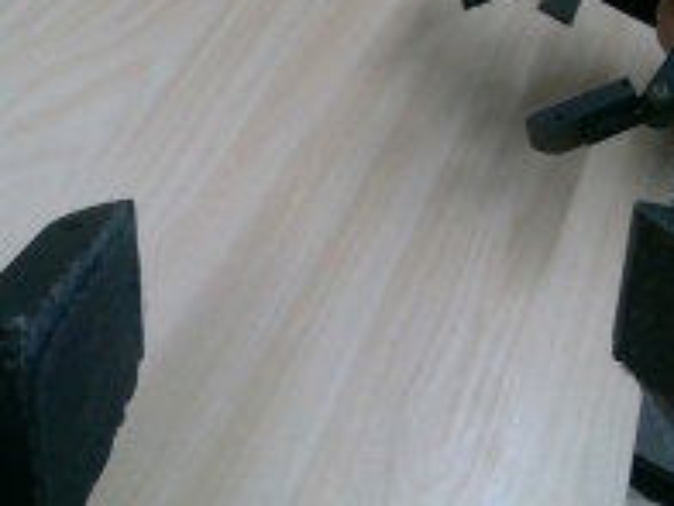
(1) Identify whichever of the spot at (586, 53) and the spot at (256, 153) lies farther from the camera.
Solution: the spot at (586, 53)
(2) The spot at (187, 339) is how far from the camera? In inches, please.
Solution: 9.7 in
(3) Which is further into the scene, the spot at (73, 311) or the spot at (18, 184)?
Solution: the spot at (18, 184)
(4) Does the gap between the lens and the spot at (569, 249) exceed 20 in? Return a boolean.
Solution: false
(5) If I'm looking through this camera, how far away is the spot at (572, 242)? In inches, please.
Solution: 12.9 in
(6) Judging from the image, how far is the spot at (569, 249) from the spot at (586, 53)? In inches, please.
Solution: 5.7 in
